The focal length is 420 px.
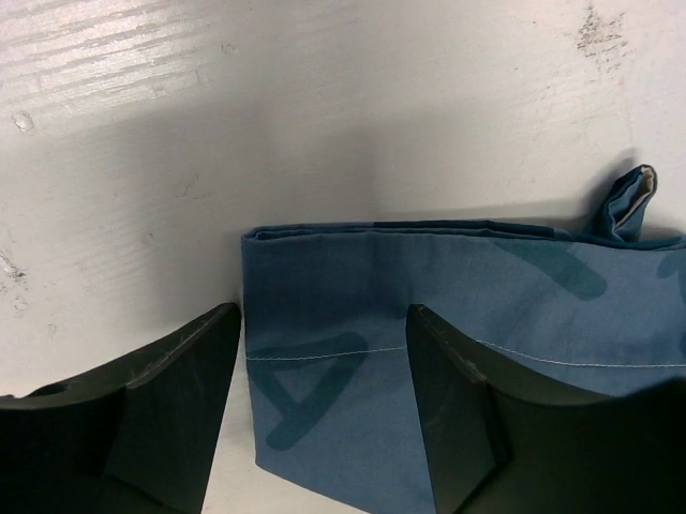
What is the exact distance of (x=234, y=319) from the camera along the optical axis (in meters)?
0.144

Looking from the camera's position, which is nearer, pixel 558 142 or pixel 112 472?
pixel 112 472

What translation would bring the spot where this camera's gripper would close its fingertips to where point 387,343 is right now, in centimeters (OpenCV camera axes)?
(2.4, 1.2, 0.5)

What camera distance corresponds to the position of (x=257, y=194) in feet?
0.416

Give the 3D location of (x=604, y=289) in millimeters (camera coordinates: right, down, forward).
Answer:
(97, 9, 151)

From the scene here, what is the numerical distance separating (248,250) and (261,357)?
42mm

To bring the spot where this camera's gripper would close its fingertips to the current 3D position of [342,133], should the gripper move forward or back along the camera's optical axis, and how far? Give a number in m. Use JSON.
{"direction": "back", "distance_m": 0.027}

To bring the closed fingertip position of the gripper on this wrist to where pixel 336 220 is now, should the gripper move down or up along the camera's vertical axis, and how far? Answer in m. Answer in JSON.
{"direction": "up", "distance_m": 0.031}

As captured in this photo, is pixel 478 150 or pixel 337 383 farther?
pixel 337 383

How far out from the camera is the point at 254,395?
0.156m

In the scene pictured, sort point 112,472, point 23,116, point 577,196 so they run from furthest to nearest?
point 577,196 → point 23,116 → point 112,472

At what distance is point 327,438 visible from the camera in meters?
0.167

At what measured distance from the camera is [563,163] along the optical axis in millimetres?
145

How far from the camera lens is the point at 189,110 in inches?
4.37

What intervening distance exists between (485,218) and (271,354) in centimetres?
9.1

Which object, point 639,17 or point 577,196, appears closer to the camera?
point 639,17

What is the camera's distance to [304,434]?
0.541 feet

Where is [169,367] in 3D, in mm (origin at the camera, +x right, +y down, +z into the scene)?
(-36, 22, 90)

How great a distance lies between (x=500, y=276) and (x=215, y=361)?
9.9cm

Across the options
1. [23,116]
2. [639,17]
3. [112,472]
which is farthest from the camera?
[639,17]

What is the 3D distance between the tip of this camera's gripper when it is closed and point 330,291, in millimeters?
11

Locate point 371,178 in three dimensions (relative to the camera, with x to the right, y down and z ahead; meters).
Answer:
(0.010, -0.027, 0.132)

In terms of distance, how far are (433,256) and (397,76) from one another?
0.190 ft

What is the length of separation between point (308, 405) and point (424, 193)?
0.294 feet

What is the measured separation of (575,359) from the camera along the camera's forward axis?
0.527ft

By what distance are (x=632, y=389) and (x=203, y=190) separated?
7.08 inches

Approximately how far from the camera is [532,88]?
129mm
